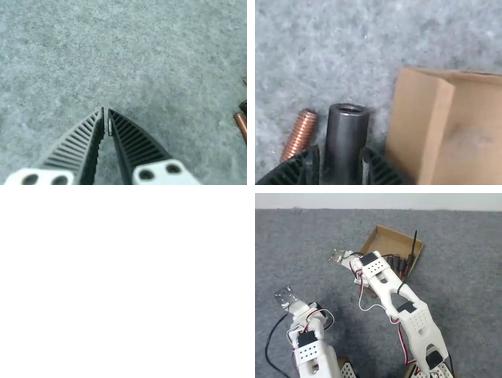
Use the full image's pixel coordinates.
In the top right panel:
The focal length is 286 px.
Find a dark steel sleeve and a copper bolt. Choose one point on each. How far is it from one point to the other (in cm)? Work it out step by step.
Dark steel sleeve: at (344, 145), depth ~ 12.3 cm
Copper bolt: at (298, 135), depth ~ 12.6 cm
Offset across the image ~ 2.1 cm
Depth offset = 12.6 - 12.3 = 0.3 cm
Distance = sqrt(offset across the image**2 + depth offset**2) = sqrt(2.1**2 + 0.3**2) = 2.1 cm
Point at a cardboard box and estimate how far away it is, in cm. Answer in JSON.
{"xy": [418, 129], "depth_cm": 11.0}
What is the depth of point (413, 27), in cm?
13.5
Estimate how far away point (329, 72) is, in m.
0.13
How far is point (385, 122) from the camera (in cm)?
14.0
